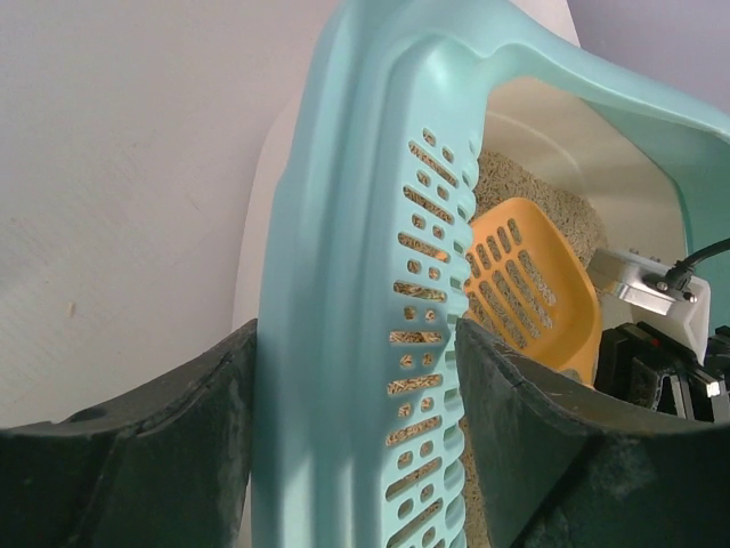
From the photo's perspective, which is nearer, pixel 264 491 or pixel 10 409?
pixel 264 491

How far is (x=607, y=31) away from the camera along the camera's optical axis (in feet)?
1.83

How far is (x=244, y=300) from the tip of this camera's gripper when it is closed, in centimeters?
7.7

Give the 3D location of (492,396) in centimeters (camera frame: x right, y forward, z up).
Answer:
(3.0, 10.7, -2.9)

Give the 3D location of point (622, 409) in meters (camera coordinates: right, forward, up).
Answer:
(0.043, 0.075, -0.023)

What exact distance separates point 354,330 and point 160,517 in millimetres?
66

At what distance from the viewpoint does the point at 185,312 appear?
0.634 feet

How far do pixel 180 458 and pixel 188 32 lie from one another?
0.629 ft

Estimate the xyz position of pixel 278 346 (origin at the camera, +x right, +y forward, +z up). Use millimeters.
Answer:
(-24, 119, -19)

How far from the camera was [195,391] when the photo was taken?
0.288 feet

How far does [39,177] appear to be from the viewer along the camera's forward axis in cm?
15.9

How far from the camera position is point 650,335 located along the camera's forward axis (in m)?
0.27

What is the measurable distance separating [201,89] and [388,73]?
0.339 feet

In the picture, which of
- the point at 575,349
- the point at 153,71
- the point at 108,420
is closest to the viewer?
the point at 108,420

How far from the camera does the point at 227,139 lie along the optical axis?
20.9cm

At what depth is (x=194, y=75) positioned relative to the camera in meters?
0.20

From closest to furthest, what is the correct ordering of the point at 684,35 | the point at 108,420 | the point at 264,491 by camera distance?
the point at 108,420 → the point at 264,491 → the point at 684,35

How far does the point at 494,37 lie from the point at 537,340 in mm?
176

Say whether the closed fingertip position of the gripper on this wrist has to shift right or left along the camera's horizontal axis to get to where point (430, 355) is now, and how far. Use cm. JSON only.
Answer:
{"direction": "right", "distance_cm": 2.3}

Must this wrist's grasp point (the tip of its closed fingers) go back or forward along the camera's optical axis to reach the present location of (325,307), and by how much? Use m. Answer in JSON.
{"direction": "back", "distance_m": 0.026}

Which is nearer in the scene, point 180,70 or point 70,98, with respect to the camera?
point 70,98

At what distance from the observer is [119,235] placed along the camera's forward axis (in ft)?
0.58

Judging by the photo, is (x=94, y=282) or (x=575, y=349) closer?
(x=94, y=282)

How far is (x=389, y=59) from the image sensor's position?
0.14 m

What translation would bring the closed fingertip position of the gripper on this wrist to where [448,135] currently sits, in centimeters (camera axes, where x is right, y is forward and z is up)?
(3.2, 1.4, 7.0)

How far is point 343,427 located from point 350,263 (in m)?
0.04

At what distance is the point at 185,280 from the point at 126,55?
0.10 m
